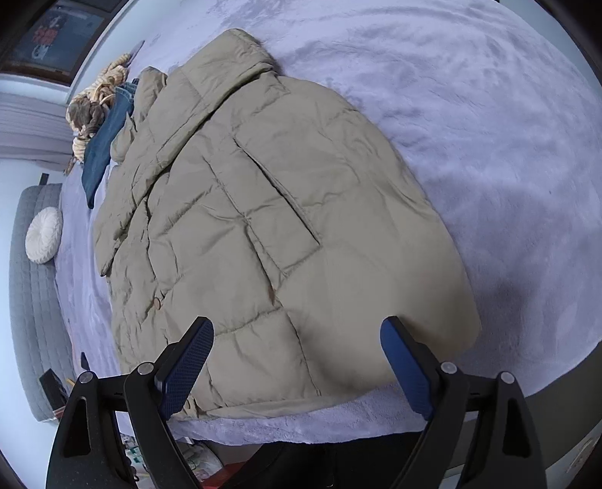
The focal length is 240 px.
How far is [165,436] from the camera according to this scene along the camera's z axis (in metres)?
0.036

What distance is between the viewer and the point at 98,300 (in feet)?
1.449

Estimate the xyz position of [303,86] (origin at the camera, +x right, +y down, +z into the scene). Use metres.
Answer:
(0.003, -0.146, 0.183)

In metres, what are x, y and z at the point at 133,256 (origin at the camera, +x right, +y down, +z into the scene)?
(-0.235, 0.014, 0.270)

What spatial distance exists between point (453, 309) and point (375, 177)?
0.096 m

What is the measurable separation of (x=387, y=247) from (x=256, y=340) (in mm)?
118

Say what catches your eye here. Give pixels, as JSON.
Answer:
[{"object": "knitted garment", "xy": [96, 107]}]

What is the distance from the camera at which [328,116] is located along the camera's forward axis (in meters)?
0.166

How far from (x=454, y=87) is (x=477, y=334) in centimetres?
18.6

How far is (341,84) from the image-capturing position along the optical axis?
0.613ft

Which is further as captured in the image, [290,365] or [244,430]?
[244,430]

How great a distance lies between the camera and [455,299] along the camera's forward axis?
0.113 metres

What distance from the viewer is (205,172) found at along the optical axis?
0.705 ft

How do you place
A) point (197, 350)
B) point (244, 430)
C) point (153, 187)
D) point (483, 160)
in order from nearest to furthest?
point (197, 350), point (483, 160), point (244, 430), point (153, 187)

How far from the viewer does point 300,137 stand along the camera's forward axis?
0.173 meters

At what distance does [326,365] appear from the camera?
143 millimetres

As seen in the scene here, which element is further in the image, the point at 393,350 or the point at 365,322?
the point at 365,322

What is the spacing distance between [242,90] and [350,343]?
10.32 inches
